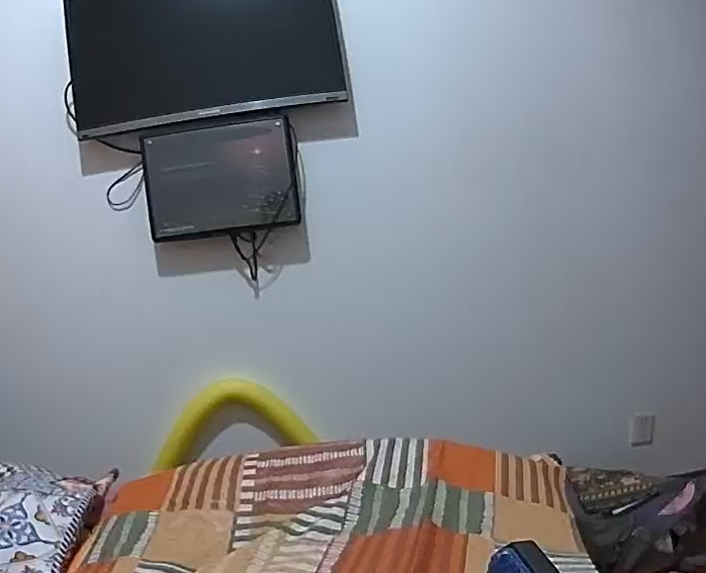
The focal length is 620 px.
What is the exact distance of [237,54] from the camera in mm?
1536

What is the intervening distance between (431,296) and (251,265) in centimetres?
49.4

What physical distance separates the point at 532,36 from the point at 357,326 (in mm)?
992

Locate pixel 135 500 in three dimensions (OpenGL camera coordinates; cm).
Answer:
(-34.4, -34.2, -91.4)

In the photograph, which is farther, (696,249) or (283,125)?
(696,249)

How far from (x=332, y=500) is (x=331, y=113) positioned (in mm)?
1094

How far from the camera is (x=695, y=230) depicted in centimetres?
177.1

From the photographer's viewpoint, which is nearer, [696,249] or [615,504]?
[615,504]

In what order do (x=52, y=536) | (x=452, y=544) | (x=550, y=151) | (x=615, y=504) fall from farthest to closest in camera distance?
(x=550, y=151) > (x=615, y=504) > (x=52, y=536) > (x=452, y=544)

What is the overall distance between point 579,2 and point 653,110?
38.6 cm

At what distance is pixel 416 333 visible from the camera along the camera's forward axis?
1.716 m

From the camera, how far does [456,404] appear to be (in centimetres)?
174.5

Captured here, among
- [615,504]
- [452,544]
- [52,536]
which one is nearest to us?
[452,544]

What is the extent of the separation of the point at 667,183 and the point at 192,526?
1660mm

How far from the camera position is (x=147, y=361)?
1658 mm

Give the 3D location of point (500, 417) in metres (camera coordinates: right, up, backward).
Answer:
(0.436, -0.366, -1.760)

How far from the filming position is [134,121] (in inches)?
60.02

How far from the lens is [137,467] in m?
1.678

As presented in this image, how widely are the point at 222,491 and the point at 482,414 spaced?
3.334 ft

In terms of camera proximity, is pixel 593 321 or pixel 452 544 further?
pixel 593 321

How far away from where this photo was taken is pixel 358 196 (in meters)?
1.669

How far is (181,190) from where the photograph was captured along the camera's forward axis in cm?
155.1

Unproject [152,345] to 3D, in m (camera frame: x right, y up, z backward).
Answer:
(-0.551, -0.157, -1.656)
